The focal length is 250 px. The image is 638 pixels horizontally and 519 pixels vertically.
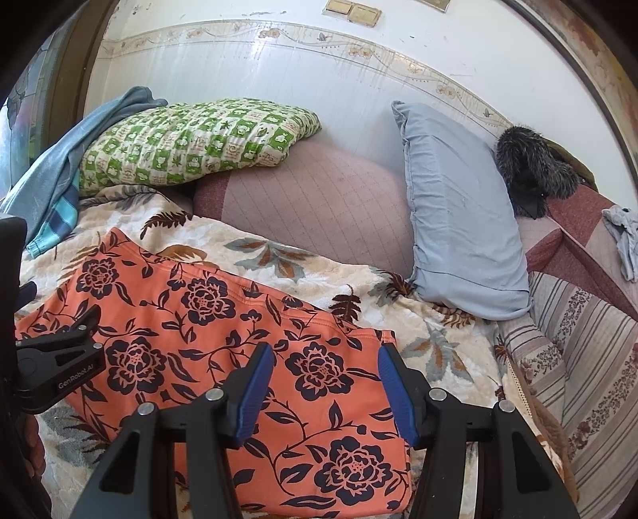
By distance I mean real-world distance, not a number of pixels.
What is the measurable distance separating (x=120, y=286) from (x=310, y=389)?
275 millimetres

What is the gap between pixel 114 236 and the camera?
27.3 cm

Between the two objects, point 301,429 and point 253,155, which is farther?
point 253,155

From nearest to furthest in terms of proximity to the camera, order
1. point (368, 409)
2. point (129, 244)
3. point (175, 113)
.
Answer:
point (368, 409) → point (129, 244) → point (175, 113)

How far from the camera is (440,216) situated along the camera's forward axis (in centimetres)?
43.4

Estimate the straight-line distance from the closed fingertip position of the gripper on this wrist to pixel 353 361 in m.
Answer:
0.19

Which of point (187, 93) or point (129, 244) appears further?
point (187, 93)

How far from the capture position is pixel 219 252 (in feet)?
1.36

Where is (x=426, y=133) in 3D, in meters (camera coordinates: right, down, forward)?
(0.253, -0.363, 0.484)

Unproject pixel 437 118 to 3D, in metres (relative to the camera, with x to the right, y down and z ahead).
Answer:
(0.310, -0.442, 0.504)

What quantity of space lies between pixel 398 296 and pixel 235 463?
40.6cm

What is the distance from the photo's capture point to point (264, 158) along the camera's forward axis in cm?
42.3

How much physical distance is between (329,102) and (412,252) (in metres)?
0.53

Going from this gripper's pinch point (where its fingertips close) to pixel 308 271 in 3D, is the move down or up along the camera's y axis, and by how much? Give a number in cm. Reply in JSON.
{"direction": "up", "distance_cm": 5.4}

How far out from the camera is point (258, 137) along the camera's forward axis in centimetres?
39.3

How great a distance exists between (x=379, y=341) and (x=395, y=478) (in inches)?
7.91

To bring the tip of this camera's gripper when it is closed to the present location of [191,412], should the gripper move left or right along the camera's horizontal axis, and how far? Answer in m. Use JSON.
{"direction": "left", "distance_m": 0.044}

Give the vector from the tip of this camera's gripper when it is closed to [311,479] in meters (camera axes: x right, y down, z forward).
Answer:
(-0.011, 0.140, 0.037)

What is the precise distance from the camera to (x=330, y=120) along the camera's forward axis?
0.65 m

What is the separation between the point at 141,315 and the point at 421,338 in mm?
423

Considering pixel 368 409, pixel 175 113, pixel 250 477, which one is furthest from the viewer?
pixel 175 113

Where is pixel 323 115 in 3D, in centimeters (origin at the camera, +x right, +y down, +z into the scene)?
(0.1, -51.7, 64.2)

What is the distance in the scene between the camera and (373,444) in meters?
0.20

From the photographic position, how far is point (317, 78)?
56.9 centimetres

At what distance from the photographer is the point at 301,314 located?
33.2 cm

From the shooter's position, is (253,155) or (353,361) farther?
(253,155)

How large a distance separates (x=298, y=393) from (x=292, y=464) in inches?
3.15
